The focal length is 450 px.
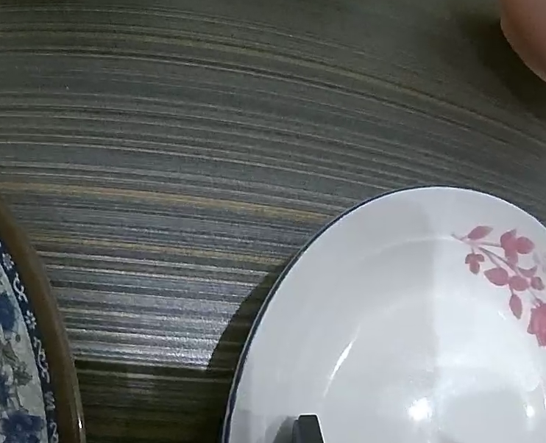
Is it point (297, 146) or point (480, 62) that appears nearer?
point (297, 146)

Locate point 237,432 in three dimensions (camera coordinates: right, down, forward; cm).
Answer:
(-0.8, 4.9, 9.9)

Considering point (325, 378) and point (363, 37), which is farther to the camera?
point (363, 37)

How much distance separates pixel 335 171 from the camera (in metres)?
0.17

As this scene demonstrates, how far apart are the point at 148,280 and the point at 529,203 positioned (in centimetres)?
17.4

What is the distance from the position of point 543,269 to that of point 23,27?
0.23m

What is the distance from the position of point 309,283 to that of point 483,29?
22.0cm

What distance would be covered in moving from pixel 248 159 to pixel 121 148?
4.3 cm

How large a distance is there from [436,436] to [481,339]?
0.123ft

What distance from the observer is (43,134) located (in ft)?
0.46

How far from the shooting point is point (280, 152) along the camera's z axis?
0.532ft

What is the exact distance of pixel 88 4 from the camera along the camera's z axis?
16.8cm

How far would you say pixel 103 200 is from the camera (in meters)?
0.14

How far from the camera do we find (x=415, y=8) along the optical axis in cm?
22.6

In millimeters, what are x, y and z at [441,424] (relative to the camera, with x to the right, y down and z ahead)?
(56, 64, 132)

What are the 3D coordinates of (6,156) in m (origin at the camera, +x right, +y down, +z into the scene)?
(-0.088, -0.026, 0.135)

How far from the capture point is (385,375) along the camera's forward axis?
130 mm

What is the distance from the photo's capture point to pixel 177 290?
0.13m

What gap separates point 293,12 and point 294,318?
14.6cm

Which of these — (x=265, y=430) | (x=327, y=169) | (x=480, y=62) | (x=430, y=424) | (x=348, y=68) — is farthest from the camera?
(x=480, y=62)

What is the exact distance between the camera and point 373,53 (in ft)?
0.65

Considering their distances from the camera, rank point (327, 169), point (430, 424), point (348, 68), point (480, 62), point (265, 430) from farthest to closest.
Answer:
point (480, 62) > point (348, 68) > point (327, 169) > point (430, 424) > point (265, 430)

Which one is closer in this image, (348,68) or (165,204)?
(165,204)
